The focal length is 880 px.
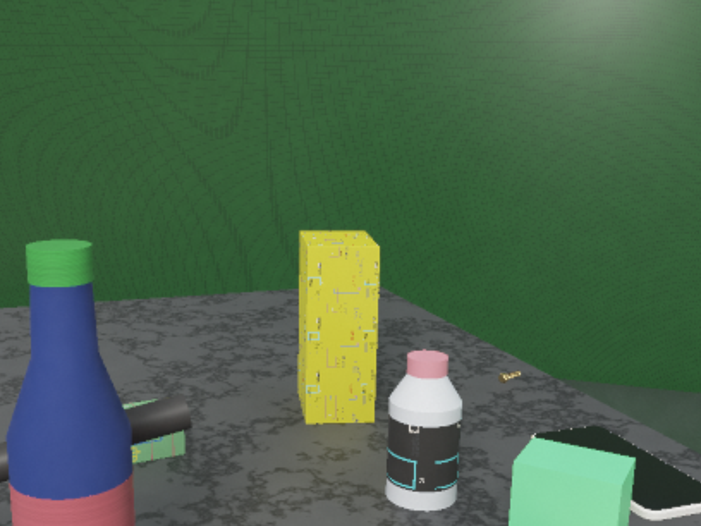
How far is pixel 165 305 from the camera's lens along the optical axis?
1241mm

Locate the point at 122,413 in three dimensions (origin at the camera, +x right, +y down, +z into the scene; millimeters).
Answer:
(-112, 74, 427)

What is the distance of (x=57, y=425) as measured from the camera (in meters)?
0.399

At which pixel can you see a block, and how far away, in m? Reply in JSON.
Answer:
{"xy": [571, 497], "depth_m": 0.590}

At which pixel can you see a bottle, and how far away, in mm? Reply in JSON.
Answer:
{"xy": [423, 435], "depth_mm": 637}

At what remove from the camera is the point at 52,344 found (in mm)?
402

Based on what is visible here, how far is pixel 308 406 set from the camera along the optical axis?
0.807m

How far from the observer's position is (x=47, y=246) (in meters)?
0.404

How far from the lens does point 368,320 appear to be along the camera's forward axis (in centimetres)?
79.9

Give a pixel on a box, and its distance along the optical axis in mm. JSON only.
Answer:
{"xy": [337, 325], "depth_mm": 796}

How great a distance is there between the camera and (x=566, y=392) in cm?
91.9

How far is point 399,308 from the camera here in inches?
49.40
